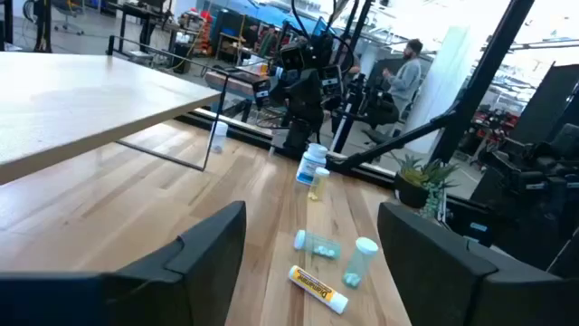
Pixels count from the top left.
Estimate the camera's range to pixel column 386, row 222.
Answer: 9.9 cm
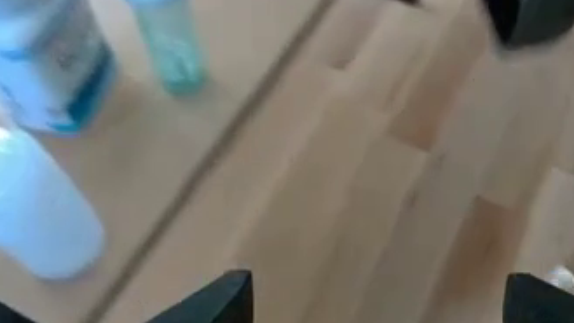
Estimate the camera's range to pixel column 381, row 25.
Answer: 50.2 cm
